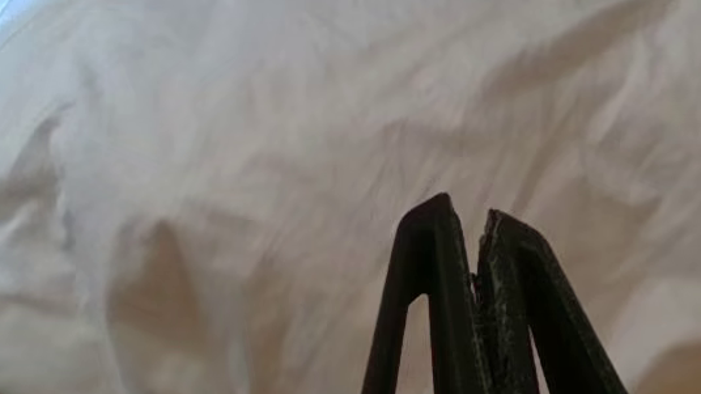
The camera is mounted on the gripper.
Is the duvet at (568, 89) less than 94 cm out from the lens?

yes

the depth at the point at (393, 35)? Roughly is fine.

It's about 45 cm away.

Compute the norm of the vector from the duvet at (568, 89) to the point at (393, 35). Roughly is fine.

Roughly 9 cm.

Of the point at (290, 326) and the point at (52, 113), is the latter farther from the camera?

yes

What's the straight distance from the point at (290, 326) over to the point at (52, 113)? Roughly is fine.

Best guess: 18 cm.

